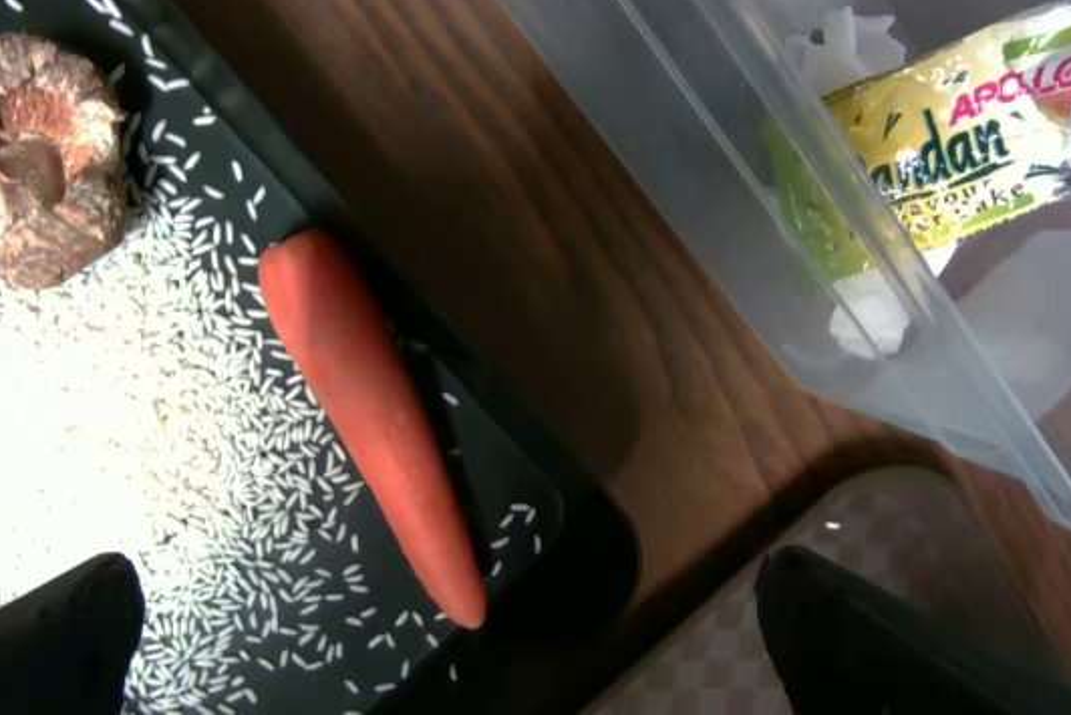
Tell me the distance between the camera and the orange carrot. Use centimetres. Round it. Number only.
18
